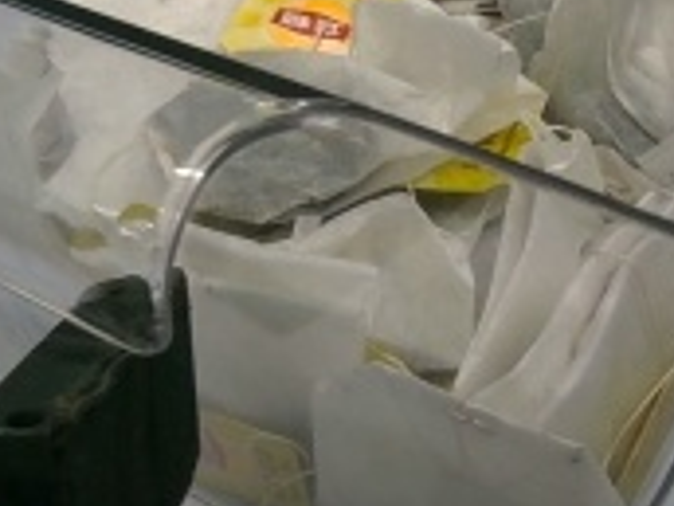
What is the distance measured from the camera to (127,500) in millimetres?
77

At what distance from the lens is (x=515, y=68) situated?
0.408 ft

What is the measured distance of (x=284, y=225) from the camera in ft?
0.360

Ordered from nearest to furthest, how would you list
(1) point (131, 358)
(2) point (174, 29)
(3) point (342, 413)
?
(1) point (131, 358) → (3) point (342, 413) → (2) point (174, 29)

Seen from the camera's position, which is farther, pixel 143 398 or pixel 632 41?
pixel 632 41

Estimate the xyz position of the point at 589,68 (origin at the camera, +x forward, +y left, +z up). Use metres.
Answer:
(0.135, -0.040, 0.029)

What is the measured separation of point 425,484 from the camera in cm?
10.6

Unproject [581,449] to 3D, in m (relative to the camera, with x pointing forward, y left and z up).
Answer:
(0.077, -0.023, -0.018)

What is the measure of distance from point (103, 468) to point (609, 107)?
9.6cm

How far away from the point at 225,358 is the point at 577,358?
3.9 centimetres

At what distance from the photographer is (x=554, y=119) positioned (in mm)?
137

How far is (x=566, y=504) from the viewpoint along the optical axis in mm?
79

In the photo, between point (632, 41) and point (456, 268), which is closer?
point (456, 268)

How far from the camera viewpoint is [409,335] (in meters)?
0.113

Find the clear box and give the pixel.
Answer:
(354, 221)

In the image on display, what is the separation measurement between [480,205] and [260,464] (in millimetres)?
48

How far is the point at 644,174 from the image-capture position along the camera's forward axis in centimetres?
12.9
